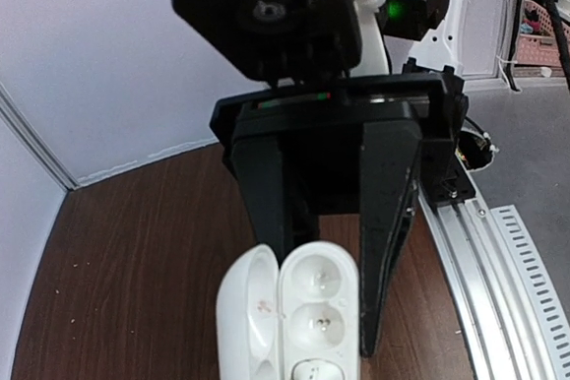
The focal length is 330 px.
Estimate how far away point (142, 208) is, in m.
0.532
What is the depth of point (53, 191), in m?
0.619
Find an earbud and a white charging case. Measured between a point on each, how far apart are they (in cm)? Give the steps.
Earbud: at (318, 379), depth: about 8.8 cm
White charging case: at (291, 315), depth: about 9.7 cm
Difference across the image: about 1.9 cm
Depth difference = 9.7 - 8.8 = 0.9 cm
Total distance = sqrt(difference across the image^2 + depth difference^2) = sqrt(1.9^2 + 0.9^2) = 2.1 cm
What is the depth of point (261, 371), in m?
0.087
